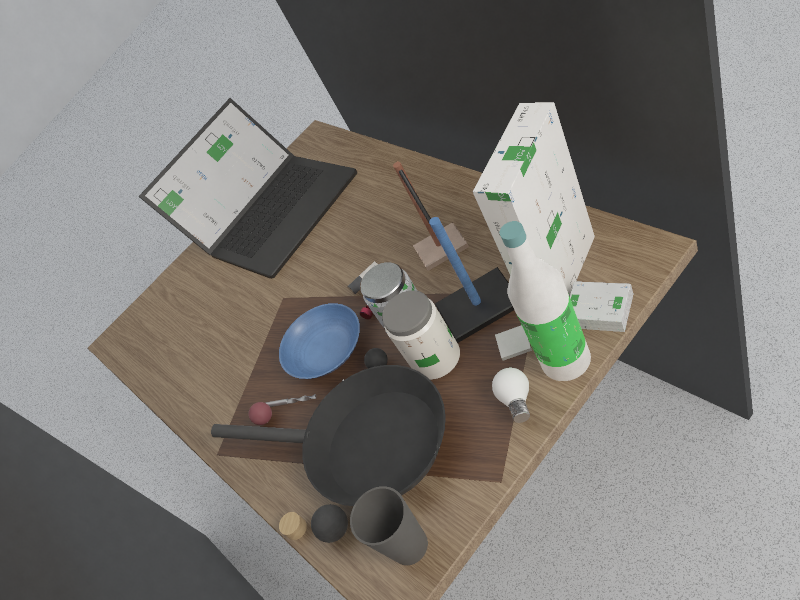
Estimate the distance that separates the box @ (602, 305) and the tile @ (513, 343). 15.0 centimetres
From where the camera sits, does the pan @ (365, 433) lie nearer than the bottle @ (544, 309)? (Y/N) N
Find the distance between the tile @ (513, 343) and the camera. 118.8 centimetres
